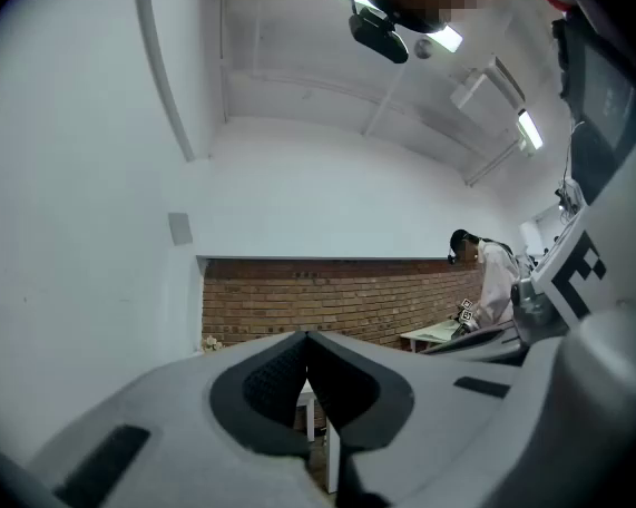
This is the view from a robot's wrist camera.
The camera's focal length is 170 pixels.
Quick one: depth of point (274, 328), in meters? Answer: about 1.146m
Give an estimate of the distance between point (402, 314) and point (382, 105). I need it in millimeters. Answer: about 2351mm
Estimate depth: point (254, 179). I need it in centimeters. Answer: about 131.5cm
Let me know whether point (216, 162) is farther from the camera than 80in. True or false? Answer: false
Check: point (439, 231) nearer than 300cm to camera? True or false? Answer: true
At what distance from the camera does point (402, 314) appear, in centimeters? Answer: about 146.2cm
